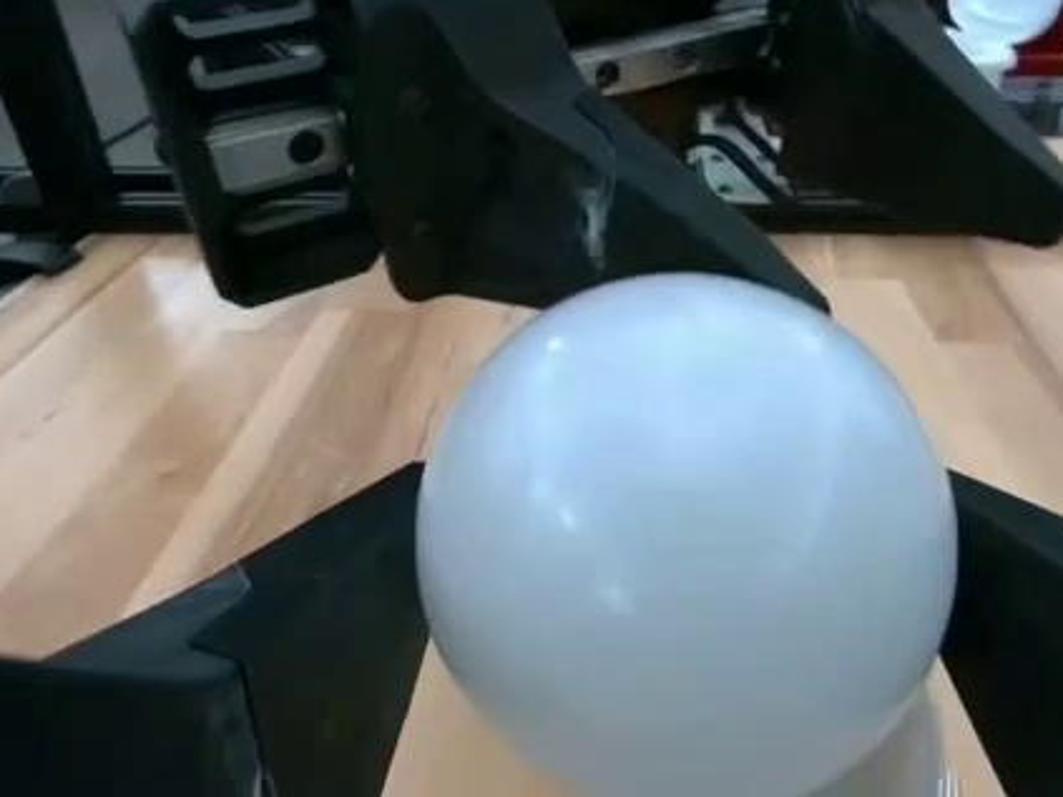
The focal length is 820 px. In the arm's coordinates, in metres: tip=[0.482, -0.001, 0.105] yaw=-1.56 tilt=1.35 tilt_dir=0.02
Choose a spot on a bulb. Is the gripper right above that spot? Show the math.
Bulb: at (687, 546)
Where the gripper would land: (675, 486)
Gap right in the picture ≈ -0.001 m
Gap up in the picture ≈ -0.027 m
Picture right, in the arm's axes = (cos(yaw), sin(yaw)) = (cos(-1.56), sin(-1.56)) = (0.011, -1.000)
Picture up, in the arm's axes = (-sin(yaw), cos(yaw)) = (1.000, 0.011)
Move = gap right × picture right + gap up × picture up = -0.001 × (0.011, -1.000) + (-0.027) × (1.000, 0.011) = (-0.027, 0.001) m
New position = tip + move = (0.482, -0.001) + (-0.027, 0.001) = (0.455, 0.000) m
Length of the move = √((-0.027)² + 0.001²) = 0.027 m
Lined up (within 0.02 m)? 0.027 ≥ 0.02, so no
